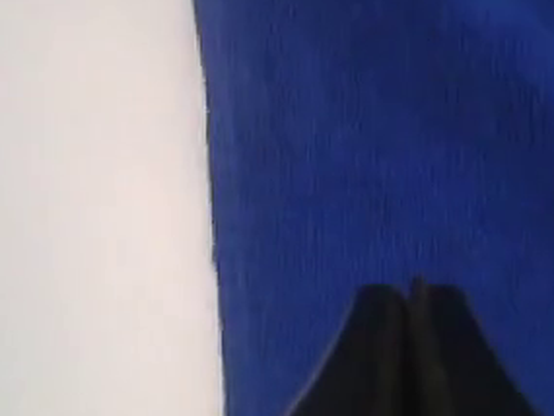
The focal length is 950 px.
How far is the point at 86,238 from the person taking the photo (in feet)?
0.766

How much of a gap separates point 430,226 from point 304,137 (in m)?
0.035

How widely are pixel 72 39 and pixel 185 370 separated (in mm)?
81

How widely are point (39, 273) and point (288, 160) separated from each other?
6.6 centimetres

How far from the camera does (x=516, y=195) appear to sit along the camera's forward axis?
8.22 inches

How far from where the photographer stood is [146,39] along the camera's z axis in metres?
0.225

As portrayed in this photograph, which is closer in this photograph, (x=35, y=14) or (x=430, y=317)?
(x=430, y=317)

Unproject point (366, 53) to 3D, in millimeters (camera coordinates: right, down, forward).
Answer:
(20, -34, 209)

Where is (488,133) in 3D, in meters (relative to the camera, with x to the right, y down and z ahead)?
(0.047, -0.016, 0.207)

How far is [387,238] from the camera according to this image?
215 mm

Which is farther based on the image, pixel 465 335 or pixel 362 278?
pixel 362 278

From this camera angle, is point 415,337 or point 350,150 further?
point 350,150

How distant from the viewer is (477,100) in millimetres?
206

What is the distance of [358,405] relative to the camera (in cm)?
8.9

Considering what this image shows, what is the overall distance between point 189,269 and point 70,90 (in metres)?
0.050

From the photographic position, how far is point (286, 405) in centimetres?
22.5

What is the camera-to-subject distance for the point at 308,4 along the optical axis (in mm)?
209

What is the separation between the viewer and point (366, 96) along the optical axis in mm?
211

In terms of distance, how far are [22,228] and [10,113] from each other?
0.027 metres

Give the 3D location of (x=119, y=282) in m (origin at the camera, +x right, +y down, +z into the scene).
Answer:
(-0.036, 0.017, 0.233)

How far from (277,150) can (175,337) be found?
5.1cm
